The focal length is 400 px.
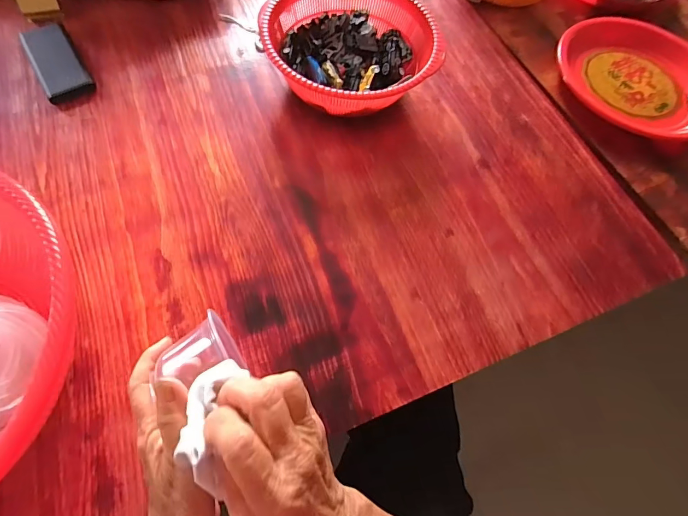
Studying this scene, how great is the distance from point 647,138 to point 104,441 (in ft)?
2.635

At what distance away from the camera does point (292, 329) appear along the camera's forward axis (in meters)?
0.439

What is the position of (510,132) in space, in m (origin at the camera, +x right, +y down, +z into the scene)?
(0.242, -0.184, 0.584)

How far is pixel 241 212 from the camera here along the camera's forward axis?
1.595ft

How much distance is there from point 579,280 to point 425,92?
0.336m

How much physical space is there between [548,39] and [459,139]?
0.285m

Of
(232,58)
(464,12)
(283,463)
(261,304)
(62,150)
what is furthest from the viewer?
(464,12)

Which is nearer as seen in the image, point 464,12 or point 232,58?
point 232,58

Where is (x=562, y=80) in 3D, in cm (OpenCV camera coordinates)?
(34.5, -28.2, 63.2)

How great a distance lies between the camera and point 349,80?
1.727 ft

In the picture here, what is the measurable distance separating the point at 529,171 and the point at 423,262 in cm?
21.8

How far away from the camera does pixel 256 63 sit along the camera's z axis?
0.584 metres

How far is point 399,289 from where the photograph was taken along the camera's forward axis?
0.473 m

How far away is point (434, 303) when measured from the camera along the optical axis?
471mm

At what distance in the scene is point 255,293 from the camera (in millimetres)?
451

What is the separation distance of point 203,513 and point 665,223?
0.622 meters

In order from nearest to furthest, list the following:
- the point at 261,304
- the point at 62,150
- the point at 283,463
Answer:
the point at 283,463
the point at 261,304
the point at 62,150

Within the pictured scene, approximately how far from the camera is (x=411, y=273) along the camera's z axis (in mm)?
482

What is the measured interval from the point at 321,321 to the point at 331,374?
0.186 feet

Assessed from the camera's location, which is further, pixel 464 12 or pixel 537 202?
pixel 464 12

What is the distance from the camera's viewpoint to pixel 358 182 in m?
0.521

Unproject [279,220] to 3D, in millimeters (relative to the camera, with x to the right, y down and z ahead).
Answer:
(-81, -48, 488)

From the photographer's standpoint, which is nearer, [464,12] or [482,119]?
[482,119]
